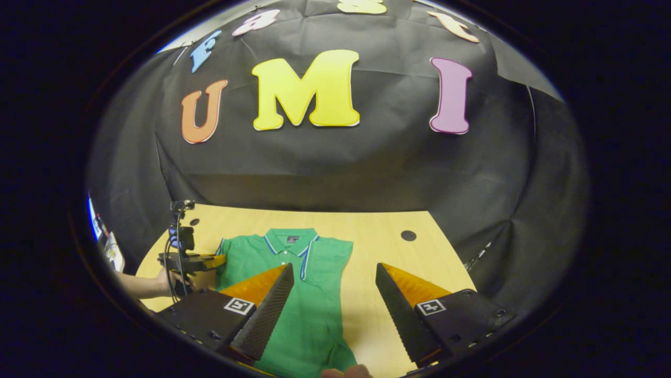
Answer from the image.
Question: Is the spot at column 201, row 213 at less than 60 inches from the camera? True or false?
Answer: True.

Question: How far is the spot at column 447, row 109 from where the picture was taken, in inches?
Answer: 13.5 inches or so.

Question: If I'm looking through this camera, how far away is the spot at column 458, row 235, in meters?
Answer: That's 0.571 meters.

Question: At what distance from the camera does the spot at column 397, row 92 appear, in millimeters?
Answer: Approximately 356 millimeters.

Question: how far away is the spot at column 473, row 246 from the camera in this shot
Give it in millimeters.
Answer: Approximately 571 millimeters.

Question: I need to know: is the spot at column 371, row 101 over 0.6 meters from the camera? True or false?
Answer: False.

